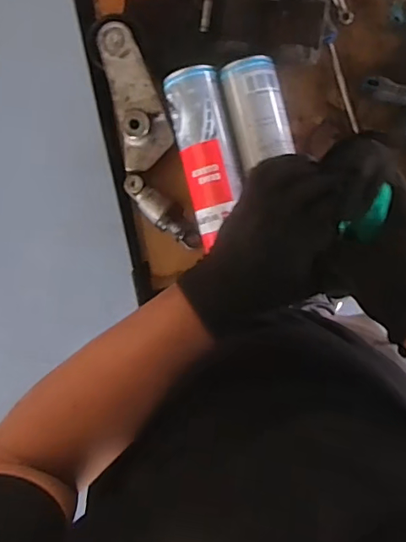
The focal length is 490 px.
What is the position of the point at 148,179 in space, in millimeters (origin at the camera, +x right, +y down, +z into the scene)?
(-68, -113, 594)

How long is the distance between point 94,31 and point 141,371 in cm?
41.5

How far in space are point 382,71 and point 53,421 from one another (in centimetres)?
54.1

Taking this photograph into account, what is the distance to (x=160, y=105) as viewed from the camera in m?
0.576

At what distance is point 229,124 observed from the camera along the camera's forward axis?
1.870 ft

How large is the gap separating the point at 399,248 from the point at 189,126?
29.0cm

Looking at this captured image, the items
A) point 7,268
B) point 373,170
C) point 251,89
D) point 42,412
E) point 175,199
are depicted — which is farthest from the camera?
point 7,268

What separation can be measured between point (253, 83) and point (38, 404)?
1.312 feet

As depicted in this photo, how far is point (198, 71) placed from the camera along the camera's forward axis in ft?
1.837

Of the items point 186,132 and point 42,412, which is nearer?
point 42,412

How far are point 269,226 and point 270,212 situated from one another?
0.036ft

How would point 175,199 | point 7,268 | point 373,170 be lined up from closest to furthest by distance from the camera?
point 373,170 → point 175,199 → point 7,268

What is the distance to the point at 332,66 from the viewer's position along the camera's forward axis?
0.588 metres

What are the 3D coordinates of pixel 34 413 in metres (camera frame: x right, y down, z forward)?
(-0.137, 0.114, 0.399)

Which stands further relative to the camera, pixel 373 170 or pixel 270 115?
pixel 270 115

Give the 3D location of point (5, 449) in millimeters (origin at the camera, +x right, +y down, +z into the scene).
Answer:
(-157, 141, 393)

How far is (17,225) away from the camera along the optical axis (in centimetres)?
197.2

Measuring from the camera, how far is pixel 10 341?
2.142 m

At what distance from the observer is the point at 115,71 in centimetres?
57.2

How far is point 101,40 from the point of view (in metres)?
0.571

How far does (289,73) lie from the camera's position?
1.983 feet

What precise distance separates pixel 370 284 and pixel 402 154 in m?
0.289

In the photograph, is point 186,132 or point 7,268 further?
point 7,268
